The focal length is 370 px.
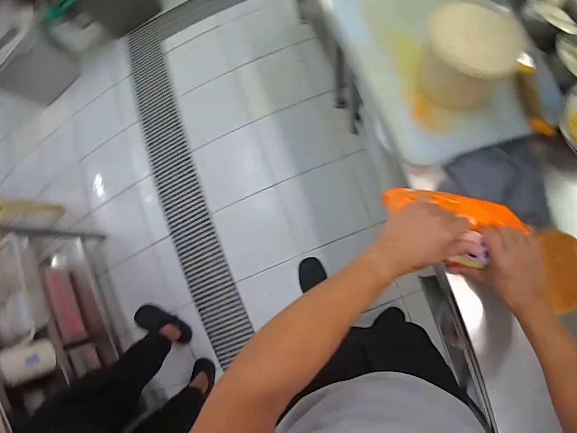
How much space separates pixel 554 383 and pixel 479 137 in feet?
1.345

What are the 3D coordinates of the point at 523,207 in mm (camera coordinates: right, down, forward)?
(370, -27, 503)

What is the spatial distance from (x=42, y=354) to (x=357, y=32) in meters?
1.262

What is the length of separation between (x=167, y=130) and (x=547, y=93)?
155.4 centimetres

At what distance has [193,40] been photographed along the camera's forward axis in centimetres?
162.9

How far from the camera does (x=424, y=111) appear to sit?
56.7 cm

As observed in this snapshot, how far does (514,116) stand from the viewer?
0.537 m

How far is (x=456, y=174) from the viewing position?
21.91 inches

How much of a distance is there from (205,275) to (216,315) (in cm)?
17.7

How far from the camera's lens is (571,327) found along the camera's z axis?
0.493m

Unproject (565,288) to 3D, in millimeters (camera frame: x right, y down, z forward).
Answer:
(469, 106, 488)

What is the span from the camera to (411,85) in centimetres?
56.5

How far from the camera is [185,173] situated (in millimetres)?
1618

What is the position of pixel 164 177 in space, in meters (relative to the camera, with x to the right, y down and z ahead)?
(-0.575, -0.195, 1.629)

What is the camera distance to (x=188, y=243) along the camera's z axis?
1.574 m

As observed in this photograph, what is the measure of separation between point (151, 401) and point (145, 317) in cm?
41.5

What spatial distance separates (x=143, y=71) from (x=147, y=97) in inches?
7.02

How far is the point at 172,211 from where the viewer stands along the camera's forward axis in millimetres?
1597
